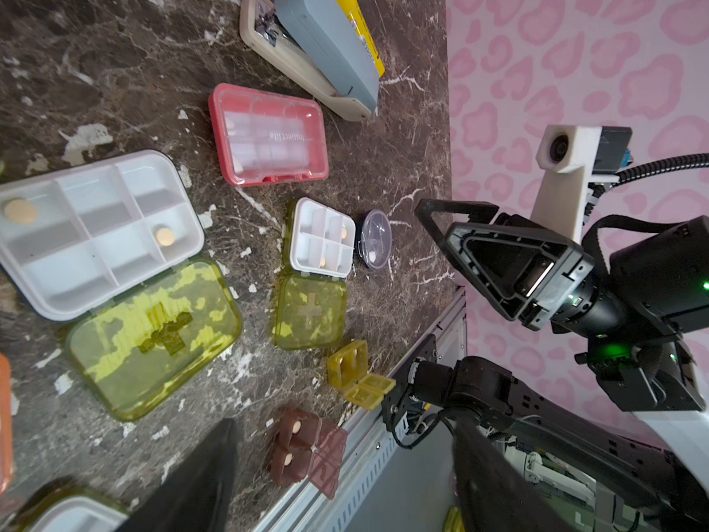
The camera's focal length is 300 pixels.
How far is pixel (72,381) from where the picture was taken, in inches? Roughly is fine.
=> 6 in.
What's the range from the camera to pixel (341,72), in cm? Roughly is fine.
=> The camera is 27 cm from pixel (341,72).
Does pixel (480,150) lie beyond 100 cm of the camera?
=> No.
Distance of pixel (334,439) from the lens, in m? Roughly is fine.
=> Around 0.29 m.
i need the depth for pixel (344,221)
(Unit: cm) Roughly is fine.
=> About 34 cm.
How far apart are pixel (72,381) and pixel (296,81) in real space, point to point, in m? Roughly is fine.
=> The distance is about 0.28 m.
